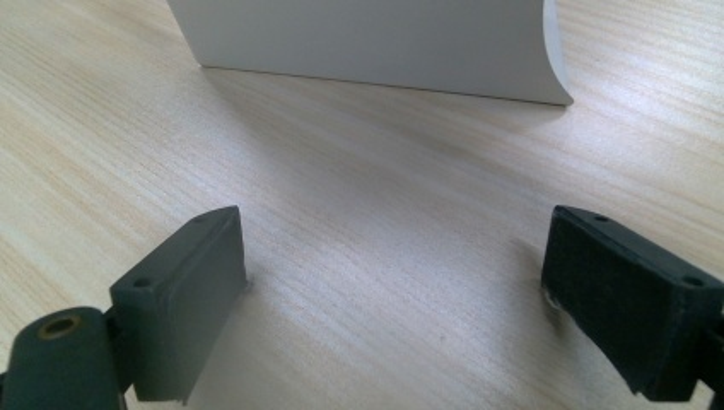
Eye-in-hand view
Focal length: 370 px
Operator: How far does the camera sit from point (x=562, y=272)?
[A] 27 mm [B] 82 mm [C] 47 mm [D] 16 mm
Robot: [B]
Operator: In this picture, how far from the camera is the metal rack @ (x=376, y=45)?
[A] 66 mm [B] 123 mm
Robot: [B]
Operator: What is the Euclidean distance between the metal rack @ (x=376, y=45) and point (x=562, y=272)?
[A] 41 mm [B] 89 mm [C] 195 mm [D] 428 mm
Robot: [B]
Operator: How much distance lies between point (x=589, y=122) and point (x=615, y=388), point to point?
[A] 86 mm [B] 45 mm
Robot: [A]
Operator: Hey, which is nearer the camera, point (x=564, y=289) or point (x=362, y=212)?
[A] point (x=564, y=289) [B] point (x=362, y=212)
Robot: [A]
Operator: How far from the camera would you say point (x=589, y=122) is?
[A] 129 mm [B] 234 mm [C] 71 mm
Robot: [A]
